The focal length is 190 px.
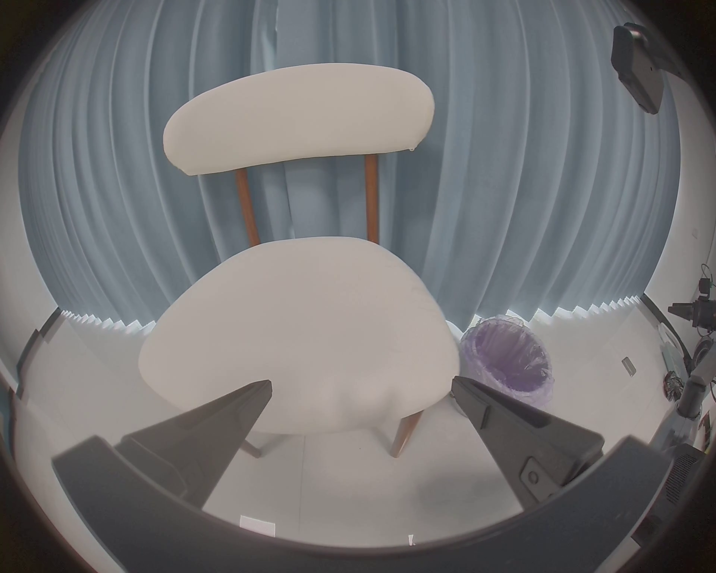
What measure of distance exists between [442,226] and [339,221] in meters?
0.285

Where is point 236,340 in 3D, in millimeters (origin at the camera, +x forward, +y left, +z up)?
(183, 131, -56)

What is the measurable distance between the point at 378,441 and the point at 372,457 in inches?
1.80

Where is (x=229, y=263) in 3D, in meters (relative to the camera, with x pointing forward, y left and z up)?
(0.312, 0.237, 0.045)

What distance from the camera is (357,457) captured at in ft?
1.303

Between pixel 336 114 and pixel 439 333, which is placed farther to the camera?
pixel 336 114

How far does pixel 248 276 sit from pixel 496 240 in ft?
2.003

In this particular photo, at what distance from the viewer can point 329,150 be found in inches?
12.53

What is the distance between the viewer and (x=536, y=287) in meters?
0.628

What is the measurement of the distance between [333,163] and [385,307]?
41.4cm

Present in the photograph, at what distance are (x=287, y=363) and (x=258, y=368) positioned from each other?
1.16 inches

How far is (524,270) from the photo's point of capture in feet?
1.774

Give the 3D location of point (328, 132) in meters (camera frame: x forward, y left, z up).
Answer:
(0.280, 0.053, 0.273)

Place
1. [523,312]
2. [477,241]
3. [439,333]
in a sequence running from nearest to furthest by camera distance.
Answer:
[439,333] < [477,241] < [523,312]

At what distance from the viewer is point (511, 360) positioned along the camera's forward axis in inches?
16.72

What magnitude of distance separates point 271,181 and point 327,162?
0.144 meters

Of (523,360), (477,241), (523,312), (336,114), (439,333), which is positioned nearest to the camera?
(439,333)

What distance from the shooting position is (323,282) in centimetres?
25.9

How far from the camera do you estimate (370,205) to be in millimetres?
417

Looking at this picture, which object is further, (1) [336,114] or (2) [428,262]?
(2) [428,262]

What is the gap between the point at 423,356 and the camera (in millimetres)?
165

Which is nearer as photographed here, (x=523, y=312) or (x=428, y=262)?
(x=428, y=262)

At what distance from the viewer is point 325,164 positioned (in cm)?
41.8
